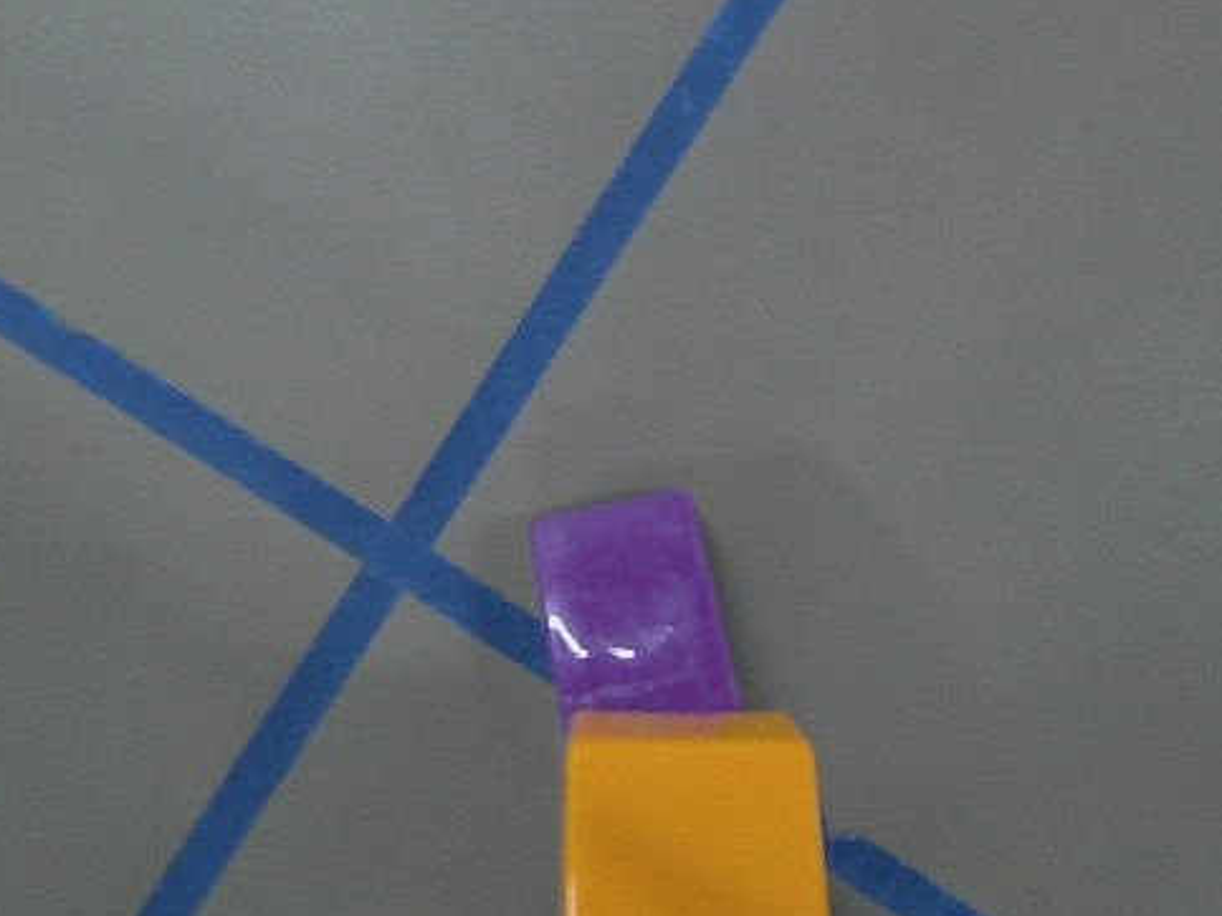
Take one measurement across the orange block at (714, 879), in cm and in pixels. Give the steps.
Actual size ~ 3.1 cm
Edge pixels: (565, 879), (823, 879)
Apparent size = 823 - 565 = 258 px
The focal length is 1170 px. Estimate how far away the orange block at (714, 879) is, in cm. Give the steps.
Distance from the camera = focal length * actual size / apparent size = 1170 * 3.1 / 258 = 14.1 cm
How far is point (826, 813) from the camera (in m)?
0.232
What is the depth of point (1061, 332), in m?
0.233
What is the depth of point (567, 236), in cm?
23.8
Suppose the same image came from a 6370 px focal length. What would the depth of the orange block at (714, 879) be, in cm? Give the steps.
Distance from the camera = focal length * actual size / apparent size = 6370 * 3.1 / 258 = 76.5 cm
